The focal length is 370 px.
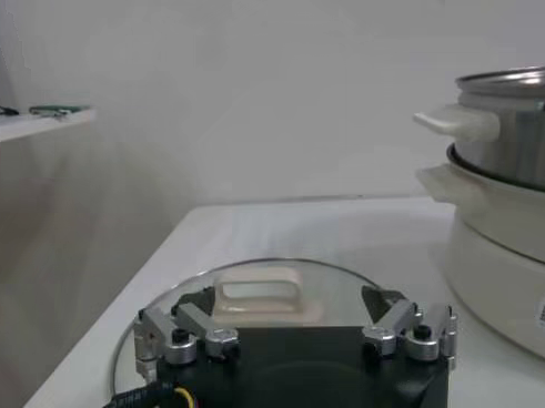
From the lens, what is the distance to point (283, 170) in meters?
0.696

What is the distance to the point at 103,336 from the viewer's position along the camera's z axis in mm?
379

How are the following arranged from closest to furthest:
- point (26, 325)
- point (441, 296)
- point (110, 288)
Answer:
point (441, 296) → point (110, 288) → point (26, 325)

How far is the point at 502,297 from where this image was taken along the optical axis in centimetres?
30.6

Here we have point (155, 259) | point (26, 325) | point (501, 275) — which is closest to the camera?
point (501, 275)

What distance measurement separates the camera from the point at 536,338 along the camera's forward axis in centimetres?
28.4

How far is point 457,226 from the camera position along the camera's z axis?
1.186 ft

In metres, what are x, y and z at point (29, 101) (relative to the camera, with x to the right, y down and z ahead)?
(-0.476, -0.200, 0.706)

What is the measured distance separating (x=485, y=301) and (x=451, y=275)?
65 mm

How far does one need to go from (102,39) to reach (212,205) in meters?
0.361

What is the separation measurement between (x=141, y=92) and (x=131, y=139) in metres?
0.092

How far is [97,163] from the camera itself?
2.406 feet

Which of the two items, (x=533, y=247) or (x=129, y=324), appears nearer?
(x=533, y=247)

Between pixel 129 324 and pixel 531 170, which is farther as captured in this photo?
pixel 129 324

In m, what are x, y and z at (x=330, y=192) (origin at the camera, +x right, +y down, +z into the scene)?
(0.110, -0.022, 0.700)

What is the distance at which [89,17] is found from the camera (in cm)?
64.2

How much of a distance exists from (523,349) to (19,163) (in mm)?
890

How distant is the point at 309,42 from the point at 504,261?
468mm

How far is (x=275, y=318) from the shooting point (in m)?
0.336

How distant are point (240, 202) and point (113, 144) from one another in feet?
0.900

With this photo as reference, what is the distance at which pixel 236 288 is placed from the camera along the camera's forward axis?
34.6 cm

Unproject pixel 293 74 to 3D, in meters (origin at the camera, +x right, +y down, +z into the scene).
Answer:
(0.036, -0.224, 0.636)

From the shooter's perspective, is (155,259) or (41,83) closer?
(155,259)
